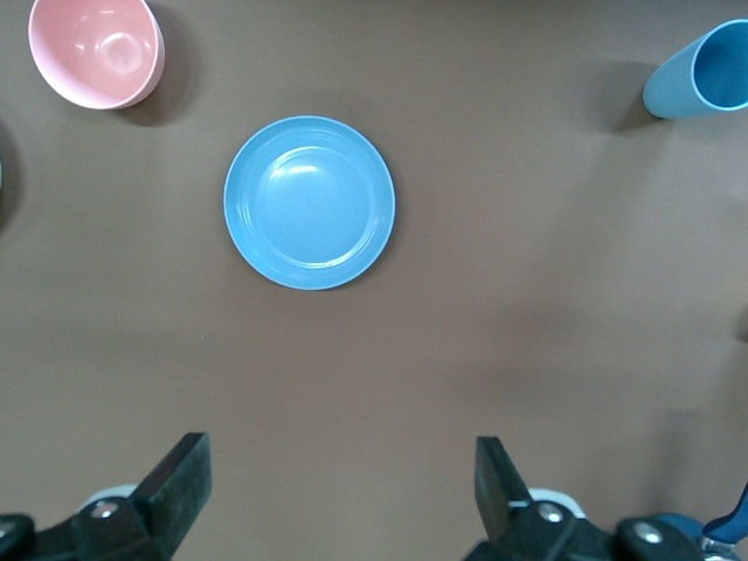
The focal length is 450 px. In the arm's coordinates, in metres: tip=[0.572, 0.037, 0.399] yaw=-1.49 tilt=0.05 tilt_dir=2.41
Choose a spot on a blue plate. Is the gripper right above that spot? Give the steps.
Blue plate: pixel (310, 192)
Where the gripper would land: (376, 282)
Offset right in the picture ~ -0.077 m
Offset up in the picture ~ 0.111 m
Picture right, in the arm's axes = (cos(yaw), sin(yaw)) = (cos(-1.49), sin(-1.49)) = (0.081, -0.997)
Picture up, in the arm's axes = (-sin(yaw), cos(yaw)) = (0.997, 0.081)
Move = offset right * picture right + offset up * picture up = -0.077 * (0.081, -0.997) + 0.111 * (0.997, 0.081) = (0.104, 0.086) m
Target = tip + move = (0.572, 0.037) + (0.104, 0.086) = (0.676, 0.123) m
Distance to move = sqrt(0.104**2 + 0.086**2) = 0.135 m
Lined up (within 0.02 m)? 0.135 >= 0.02, so no
